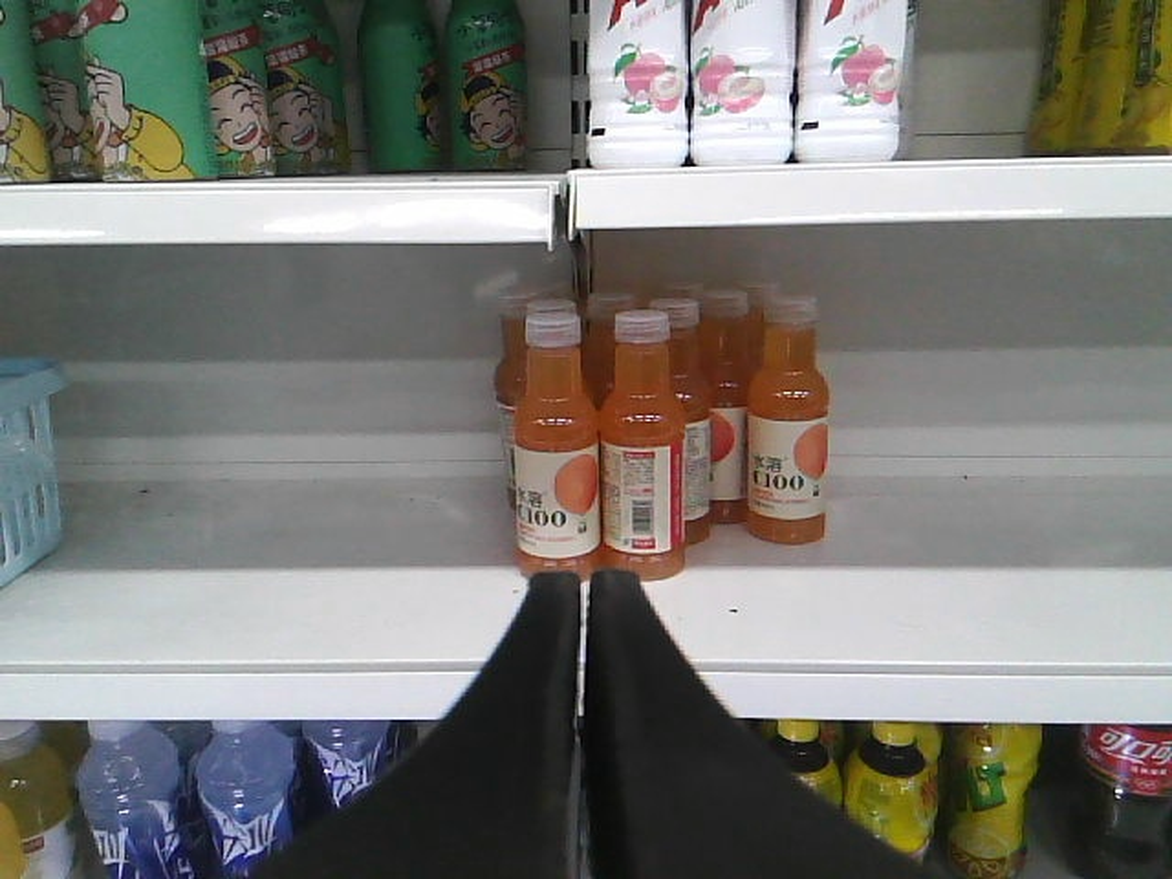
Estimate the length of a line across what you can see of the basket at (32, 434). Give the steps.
Real size ≈ 16.0 cm
Edges: (32, 359), (32, 564)
Size in the image = 564 - 359 = 205 px
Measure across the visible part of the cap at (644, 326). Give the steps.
Real size ≈ 3.8 cm
Edges: (616, 326), (669, 326)
Size in the image = 669 - 616 = 53 px
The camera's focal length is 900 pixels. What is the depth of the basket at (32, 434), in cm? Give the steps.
Distance = focal length × real size / size in the image = 900 × 16.0 / 205 = 70.2 cm
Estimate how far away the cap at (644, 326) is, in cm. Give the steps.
Distance = focal length × real size / size in the image = 900 × 3.8 / 53 = 64.5 cm
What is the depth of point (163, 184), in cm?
48.9
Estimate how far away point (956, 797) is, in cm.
74.8
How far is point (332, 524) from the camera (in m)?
0.790
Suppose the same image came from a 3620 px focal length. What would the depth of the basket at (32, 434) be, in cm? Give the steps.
Distance = focal length × real size / size in the image = 3620 × 16.0 / 205 = 282.5 cm
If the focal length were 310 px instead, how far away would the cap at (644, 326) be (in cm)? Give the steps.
Distance = focal length × real size / size in the image = 310 × 3.8 / 53 = 22.2 cm
